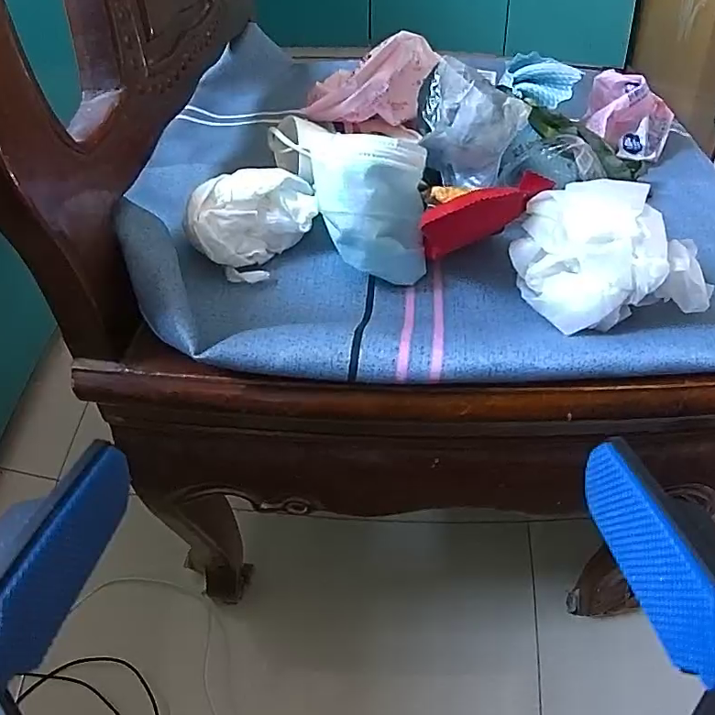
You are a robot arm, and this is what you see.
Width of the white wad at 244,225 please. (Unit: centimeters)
6.2 centimeters

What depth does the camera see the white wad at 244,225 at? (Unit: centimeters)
28.6 centimeters

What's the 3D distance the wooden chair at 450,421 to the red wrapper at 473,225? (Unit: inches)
3.6 inches

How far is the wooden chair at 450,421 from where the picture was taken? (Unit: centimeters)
24.6 centimeters

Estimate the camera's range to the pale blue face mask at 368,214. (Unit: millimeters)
266 millimeters

